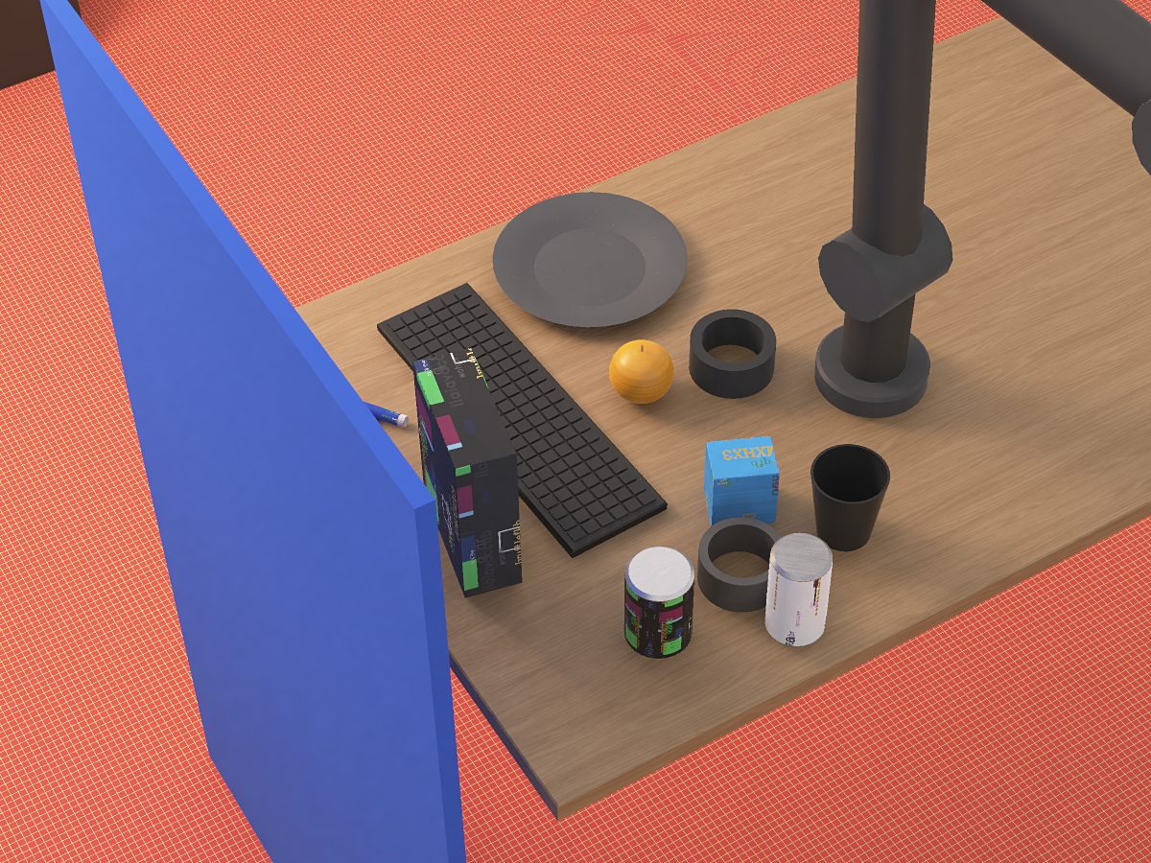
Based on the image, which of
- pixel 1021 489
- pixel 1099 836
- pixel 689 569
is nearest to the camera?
pixel 689 569

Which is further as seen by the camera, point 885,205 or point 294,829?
point 294,829

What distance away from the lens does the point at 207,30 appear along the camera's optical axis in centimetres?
458.2

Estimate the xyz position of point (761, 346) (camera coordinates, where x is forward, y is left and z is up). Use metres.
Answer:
(2.815, -0.223, 0.102)

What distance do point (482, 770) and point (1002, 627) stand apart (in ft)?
2.73

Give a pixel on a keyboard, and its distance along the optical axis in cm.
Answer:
(536, 421), 274.4 cm

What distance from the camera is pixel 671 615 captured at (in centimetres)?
247.3

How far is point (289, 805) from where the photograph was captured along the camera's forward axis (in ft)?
9.90

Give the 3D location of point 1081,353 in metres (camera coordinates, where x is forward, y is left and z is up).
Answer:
(2.832, -0.613, 0.095)

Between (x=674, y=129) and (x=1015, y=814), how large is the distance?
1568 millimetres

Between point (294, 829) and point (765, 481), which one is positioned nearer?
point (765, 481)

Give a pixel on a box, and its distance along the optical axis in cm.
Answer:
(741,479), 259.6 cm

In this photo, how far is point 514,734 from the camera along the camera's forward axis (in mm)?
2468

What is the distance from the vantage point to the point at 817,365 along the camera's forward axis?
2779 millimetres

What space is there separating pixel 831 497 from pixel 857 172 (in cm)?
35.6

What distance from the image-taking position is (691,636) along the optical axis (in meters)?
2.54

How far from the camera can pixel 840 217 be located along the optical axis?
2998mm

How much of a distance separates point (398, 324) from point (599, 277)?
0.26m

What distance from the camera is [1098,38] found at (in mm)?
2234
